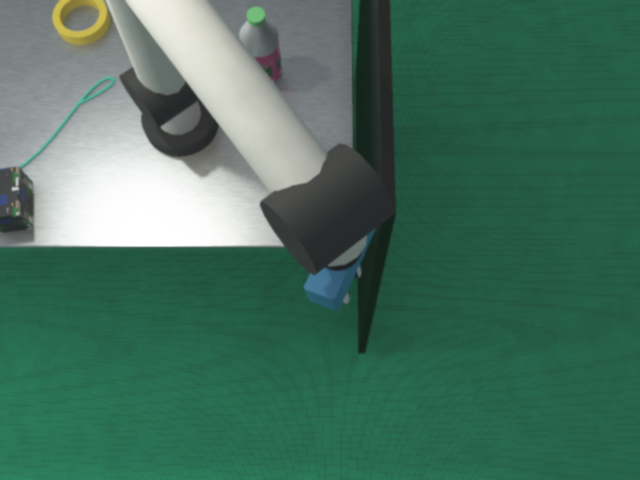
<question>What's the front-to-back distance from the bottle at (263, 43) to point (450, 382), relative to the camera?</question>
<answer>~2.8ft</answer>
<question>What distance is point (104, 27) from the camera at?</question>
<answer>~4.8ft</answer>
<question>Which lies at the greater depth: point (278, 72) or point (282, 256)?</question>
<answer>point (282, 256)</answer>
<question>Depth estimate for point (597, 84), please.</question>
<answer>~8.0ft</answer>
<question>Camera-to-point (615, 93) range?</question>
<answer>~8.0ft</answer>
